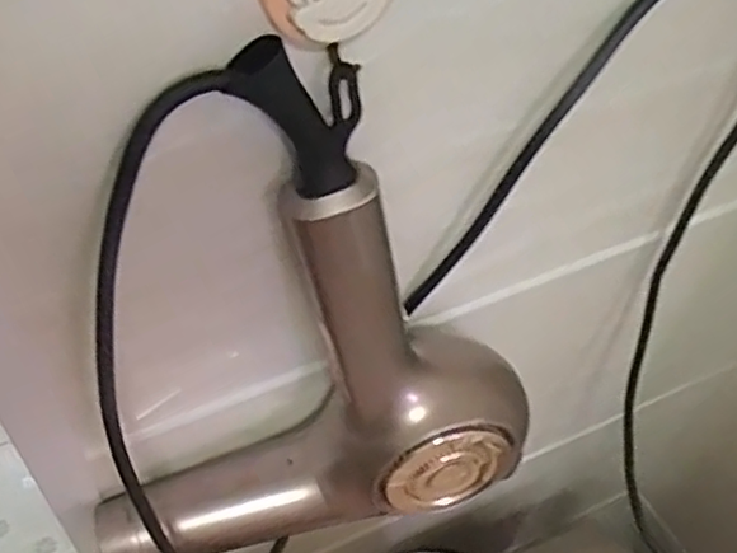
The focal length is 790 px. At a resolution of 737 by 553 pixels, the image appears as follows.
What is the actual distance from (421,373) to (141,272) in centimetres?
13.8

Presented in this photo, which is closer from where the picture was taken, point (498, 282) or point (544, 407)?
point (498, 282)

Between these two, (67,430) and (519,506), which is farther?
(519,506)

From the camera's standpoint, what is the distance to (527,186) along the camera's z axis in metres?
0.378

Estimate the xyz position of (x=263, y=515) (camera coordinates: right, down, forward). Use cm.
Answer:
(-5.6, 12.8, 41.6)

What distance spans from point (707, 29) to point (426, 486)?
0.252 m

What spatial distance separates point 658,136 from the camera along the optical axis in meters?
0.422

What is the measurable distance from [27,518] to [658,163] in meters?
1.424

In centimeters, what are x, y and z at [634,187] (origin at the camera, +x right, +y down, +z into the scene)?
(14.6, -4.9, 45.1)

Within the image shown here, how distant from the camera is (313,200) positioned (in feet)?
0.975

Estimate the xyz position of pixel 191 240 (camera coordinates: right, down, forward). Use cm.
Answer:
(-7.1, -1.4, 31.3)

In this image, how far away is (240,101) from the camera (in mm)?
269

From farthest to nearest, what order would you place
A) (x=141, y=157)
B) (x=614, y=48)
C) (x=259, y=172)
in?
(x=614, y=48)
(x=259, y=172)
(x=141, y=157)

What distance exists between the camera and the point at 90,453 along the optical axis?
1.270ft

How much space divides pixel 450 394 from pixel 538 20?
6.79 inches

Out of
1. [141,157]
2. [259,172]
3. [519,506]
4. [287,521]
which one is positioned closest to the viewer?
[141,157]

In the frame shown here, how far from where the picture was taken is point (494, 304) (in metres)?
0.477

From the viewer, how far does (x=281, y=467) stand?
0.420 meters

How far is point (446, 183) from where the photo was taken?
370 millimetres

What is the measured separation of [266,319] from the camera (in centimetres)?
37.4

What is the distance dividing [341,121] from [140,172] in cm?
7.4

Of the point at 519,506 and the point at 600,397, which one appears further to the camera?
the point at 519,506

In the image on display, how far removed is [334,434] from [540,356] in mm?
203
